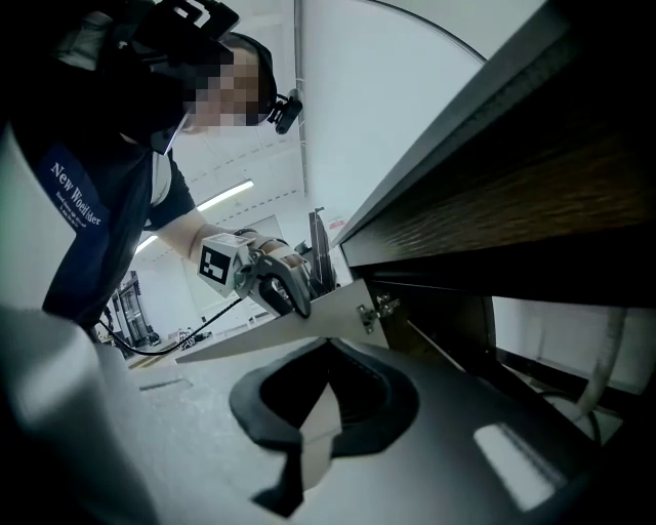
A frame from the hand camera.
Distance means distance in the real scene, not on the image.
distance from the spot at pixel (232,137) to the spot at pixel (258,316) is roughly 3.82 m
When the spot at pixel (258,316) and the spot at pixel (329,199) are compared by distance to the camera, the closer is the spot at pixel (329,199).
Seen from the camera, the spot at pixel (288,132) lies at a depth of 2.04 m.
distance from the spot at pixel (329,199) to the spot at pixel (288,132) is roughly 1.32 m
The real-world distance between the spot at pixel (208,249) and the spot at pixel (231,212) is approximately 4.43 m.
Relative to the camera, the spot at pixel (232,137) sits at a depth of 1.67 m.
